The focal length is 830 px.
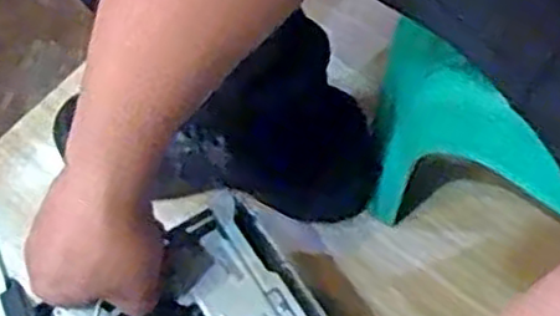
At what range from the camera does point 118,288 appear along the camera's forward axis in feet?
1.52

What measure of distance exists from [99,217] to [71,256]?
3.7 centimetres

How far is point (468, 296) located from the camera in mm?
629

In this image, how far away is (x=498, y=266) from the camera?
63.5cm

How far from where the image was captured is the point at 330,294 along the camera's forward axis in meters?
0.64

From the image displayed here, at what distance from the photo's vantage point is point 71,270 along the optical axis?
454 millimetres

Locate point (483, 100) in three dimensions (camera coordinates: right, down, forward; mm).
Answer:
(125, -35, 503)

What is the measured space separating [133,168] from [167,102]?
4.1cm

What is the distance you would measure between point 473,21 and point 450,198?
1.094 feet

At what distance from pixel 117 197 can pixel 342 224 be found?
28.0 cm

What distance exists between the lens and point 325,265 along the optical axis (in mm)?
648

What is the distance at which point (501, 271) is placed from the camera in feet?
2.08

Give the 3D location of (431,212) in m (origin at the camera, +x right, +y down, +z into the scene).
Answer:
(0.124, 0.044, 0.669)

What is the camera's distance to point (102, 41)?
39.6cm

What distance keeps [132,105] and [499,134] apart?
23.1cm

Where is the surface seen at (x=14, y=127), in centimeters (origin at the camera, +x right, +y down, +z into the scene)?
(-23.1, -2.5, 73.6)

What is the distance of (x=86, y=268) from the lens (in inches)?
17.70
